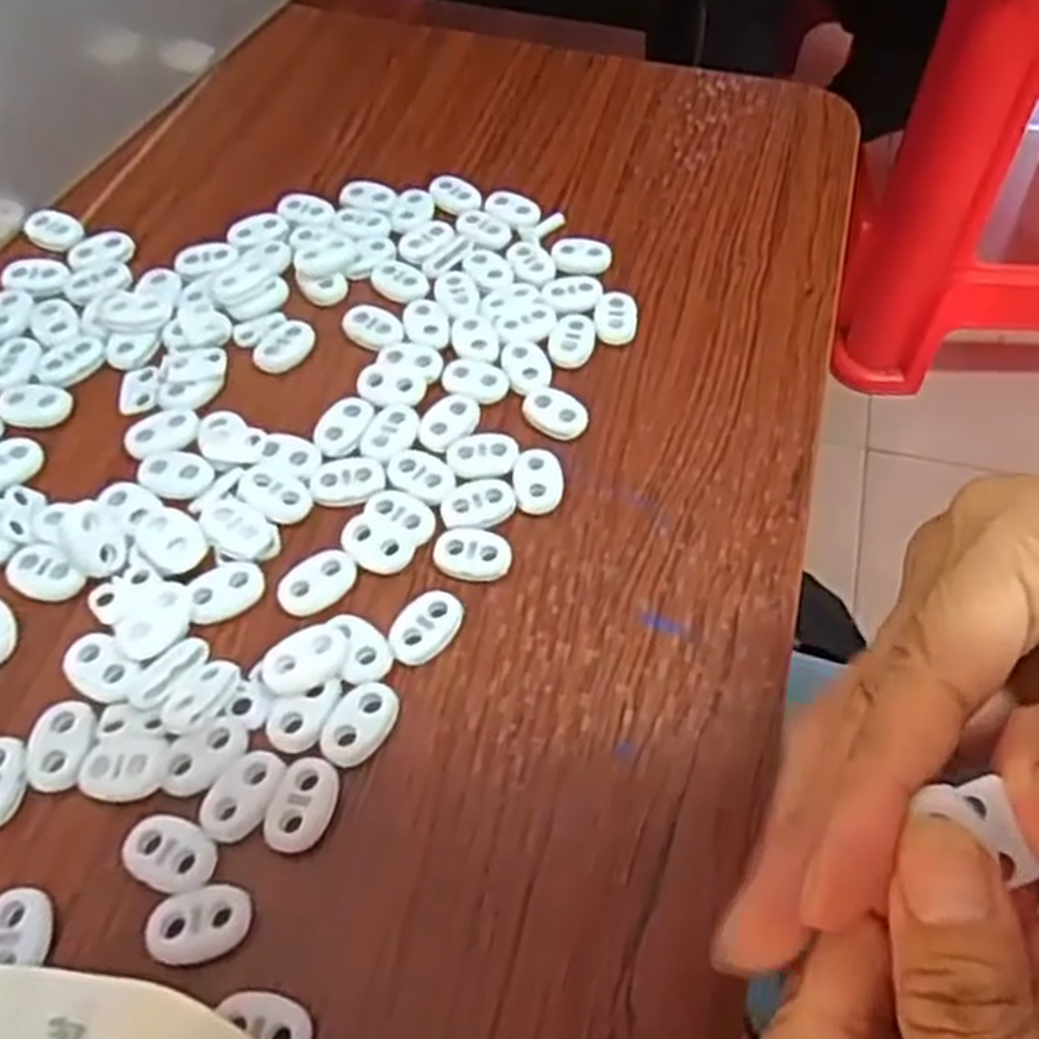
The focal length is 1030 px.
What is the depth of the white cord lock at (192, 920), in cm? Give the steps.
Edges: (144, 942), (252, 908)
Actual span ~ 2.6 cm
Span in pixels = sqrt((252 - 144)**2 + (942 - 908)**2) = 113 px
Distance from the camera = focal length * actual span / span in pixels = 1030 * 2.6 / 113 = 23.7 cm
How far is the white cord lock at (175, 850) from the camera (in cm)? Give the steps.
Edges: (121, 855), (218, 855)
Actual span ~ 2.3 cm
Span in pixels = 218 - 121 = 97 px
Distance from the camera = focal length * actual span / span in pixels = 1030 * 2.3 / 97 = 24.4 cm
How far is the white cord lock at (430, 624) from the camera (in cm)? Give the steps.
Edges: (456, 597), (394, 659)
Actual span ~ 2.4 cm
Span in pixels = sqrt((456 - 394)**2 + (659 - 597)**2) = 88 px
Distance from the camera = focal length * actual span / span in pixels = 1030 * 2.4 / 88 = 28.1 cm
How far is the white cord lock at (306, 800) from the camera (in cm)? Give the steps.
Edges: (325, 760), (280, 853)
Actual span ~ 2.6 cm
Span in pixels = sqrt((325 - 280)**2 + (853 - 760)**2) = 103 px
Distance from the camera = focal length * actual span / span in pixels = 1030 * 2.6 / 103 = 26.0 cm
